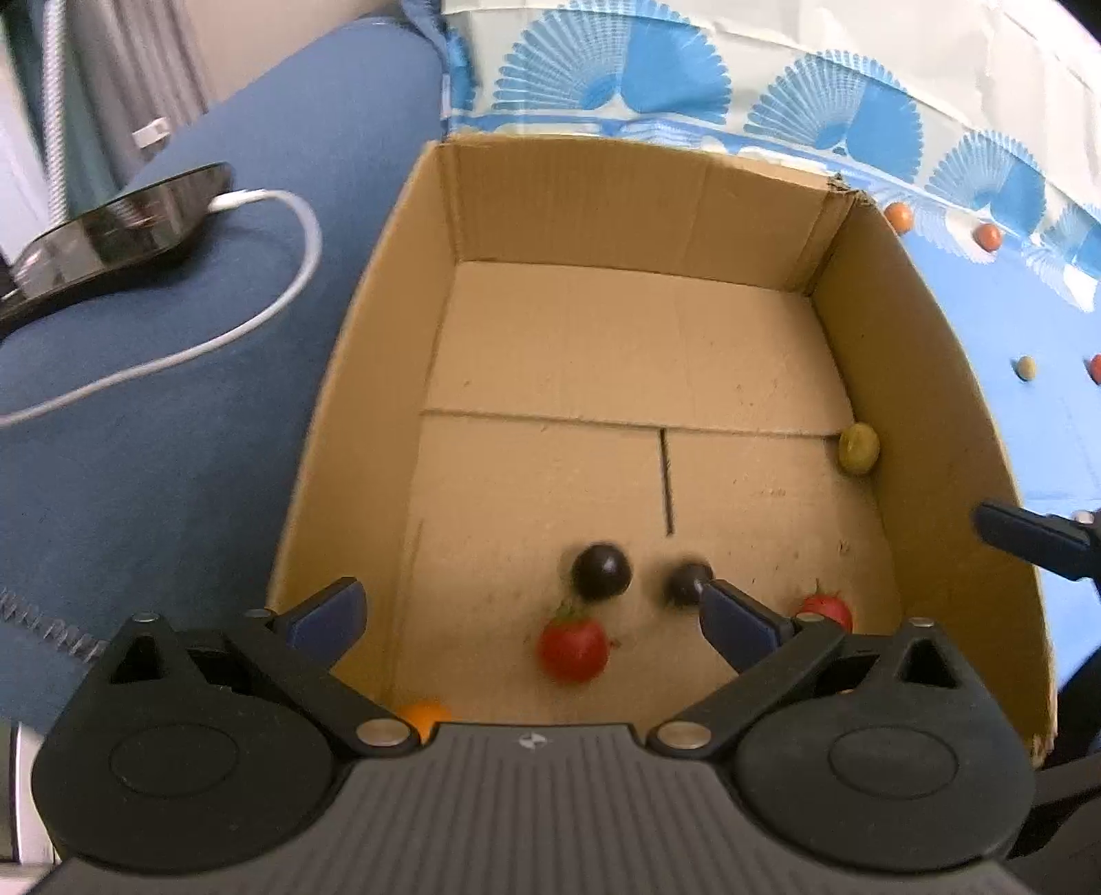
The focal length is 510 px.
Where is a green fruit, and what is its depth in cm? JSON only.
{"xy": [858, 449], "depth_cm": 25.0}
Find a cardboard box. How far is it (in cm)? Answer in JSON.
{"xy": [571, 321], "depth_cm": 31.5}
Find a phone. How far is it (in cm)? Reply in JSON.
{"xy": [173, 203], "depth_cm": 16.8}
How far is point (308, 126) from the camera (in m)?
0.26
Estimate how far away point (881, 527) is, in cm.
24.5
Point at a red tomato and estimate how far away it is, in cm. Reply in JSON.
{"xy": [571, 641], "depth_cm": 19.5}
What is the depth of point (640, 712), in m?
0.21
